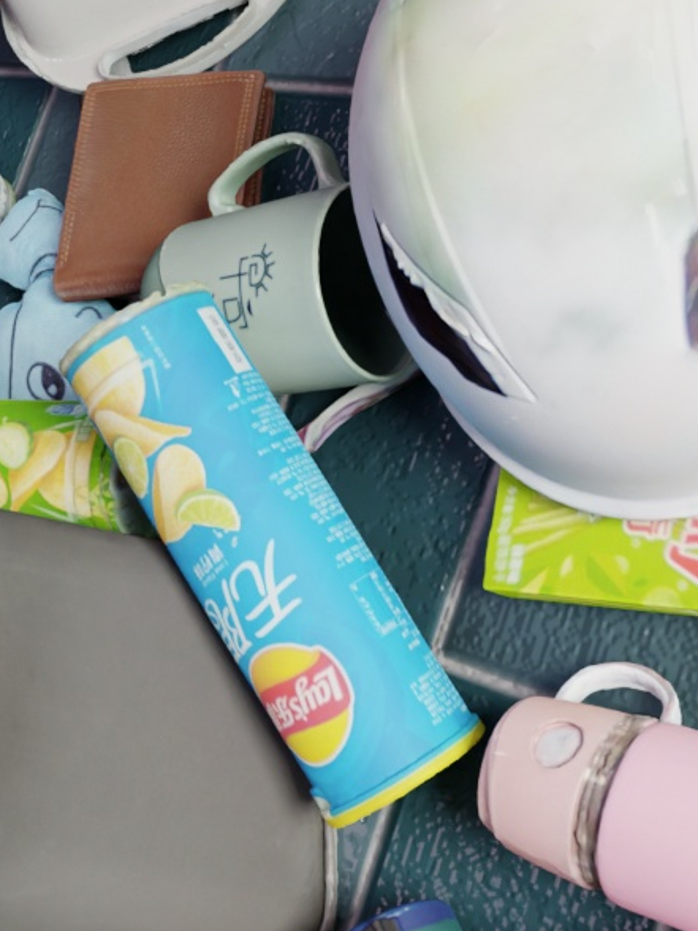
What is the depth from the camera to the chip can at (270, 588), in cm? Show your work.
Opposite edges: (118, 312), (415, 789)
Real span across the line of sight ≈ 22.1 cm
Span in the image = √((415 − 118)² + (789 − 312)²) = 562 px
Focal length ≈ 1450 px
Distance = focal length × real span ÷ span in the image = 1450 × 22.1 ÷ 562 = 57.0 cm
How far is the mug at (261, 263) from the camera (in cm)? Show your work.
Opposite edges: (264, 139), (354, 387)
Real span across the line of sight ≈ 11.6 cm
Span in the image = √((354 − 264)² + (387 − 139)²) = 264 px
Distance = focal length × real span ÷ span in the image = 1450 × 11.6 ÷ 264 = 63.7 cm
